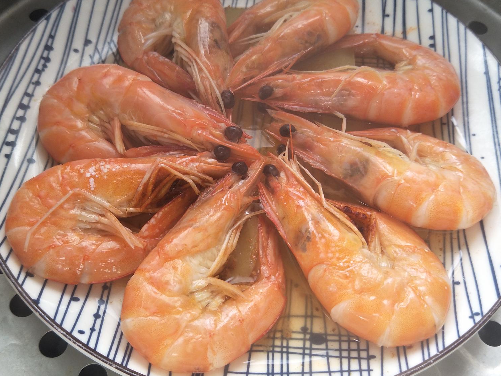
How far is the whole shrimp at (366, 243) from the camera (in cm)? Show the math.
Edges: (260, 200), (450, 302)
Real size ≈ 7.3 cm
Size in the image = sqrt((450 - 260)^2 + (302 - 200)^2) = 216 px
Focal length ≈ 470 px
Distance = focal length * real size / size in the image = 470 * 7.3 / 216 = 15.9 cm
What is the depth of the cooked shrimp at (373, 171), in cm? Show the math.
Edges: (268, 110), (490, 209)
Real size ≈ 9.2 cm
Size in the image = sqrt((490 - 268)^2 + (209 - 110)^2) = 243 px
Distance = focal length * real size / size in the image = 470 * 9.2 / 243 = 17.8 cm
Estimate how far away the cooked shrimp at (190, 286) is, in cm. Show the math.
Edges: (265, 161), (121, 328)
Real size ≈ 6.5 cm
Size in the image = sqrt((265 - 121)^2 + (328 - 161)^2) = 221 px
Distance = focal length * real size / size in the image = 470 * 6.5 / 221 = 13.8 cm
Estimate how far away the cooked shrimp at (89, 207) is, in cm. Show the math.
Edges: (20, 187), (221, 177)
Real size ≈ 7.0 cm
Size in the image = sqrt((221 - 20)^2 + (187 - 177)^2) = 201 px
Distance = focal length * real size / size in the image = 470 * 7.0 / 201 = 16.4 cm
